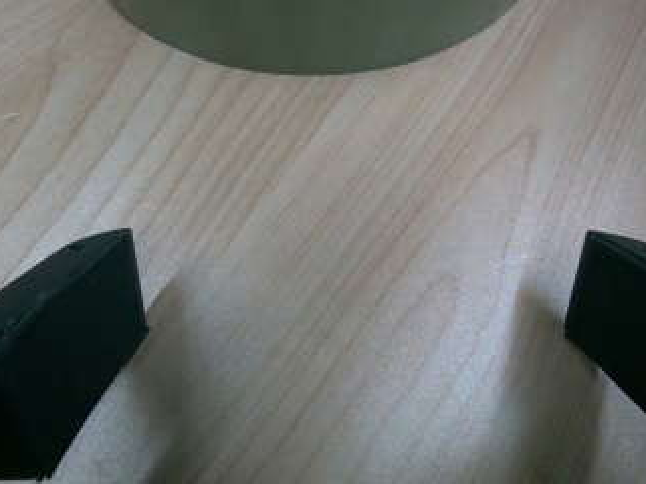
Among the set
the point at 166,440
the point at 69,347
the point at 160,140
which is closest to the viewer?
the point at 69,347

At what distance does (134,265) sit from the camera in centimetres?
8.1

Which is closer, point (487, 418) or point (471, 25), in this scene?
point (487, 418)

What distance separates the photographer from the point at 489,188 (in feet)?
0.36

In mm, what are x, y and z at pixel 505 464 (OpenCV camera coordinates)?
(35, 43, 85)

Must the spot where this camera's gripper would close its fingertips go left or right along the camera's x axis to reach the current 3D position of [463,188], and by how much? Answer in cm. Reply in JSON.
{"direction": "right", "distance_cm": 2.7}

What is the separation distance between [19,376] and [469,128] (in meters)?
0.11

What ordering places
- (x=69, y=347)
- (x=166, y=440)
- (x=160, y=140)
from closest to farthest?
(x=69, y=347) → (x=166, y=440) → (x=160, y=140)

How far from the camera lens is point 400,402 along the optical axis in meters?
0.09

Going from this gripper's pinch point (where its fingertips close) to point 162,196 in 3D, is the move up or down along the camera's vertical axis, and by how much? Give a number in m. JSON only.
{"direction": "up", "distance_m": 0.019}

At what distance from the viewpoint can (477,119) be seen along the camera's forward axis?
0.12m

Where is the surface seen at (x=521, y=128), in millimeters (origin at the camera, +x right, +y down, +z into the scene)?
(53, -31, 118)

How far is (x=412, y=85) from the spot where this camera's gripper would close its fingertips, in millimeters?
55

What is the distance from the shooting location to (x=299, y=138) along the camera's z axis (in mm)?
116

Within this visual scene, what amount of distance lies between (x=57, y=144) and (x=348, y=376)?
0.10 meters

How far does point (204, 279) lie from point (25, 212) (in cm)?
4.9

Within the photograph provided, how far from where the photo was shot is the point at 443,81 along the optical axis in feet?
0.41

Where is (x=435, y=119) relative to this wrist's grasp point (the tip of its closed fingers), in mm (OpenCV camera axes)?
(22, -40, 5)

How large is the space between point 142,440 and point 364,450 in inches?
1.73

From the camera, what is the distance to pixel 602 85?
0.12 meters

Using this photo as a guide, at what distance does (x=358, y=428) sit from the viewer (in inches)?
3.43

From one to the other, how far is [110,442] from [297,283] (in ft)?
0.16

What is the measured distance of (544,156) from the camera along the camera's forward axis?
0.11 meters

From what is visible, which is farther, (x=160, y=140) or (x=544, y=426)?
(x=160, y=140)

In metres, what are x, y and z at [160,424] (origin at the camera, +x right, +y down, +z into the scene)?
(-0.033, 0.037, 0.087)

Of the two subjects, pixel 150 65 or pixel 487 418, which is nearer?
pixel 487 418

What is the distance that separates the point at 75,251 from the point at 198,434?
43mm
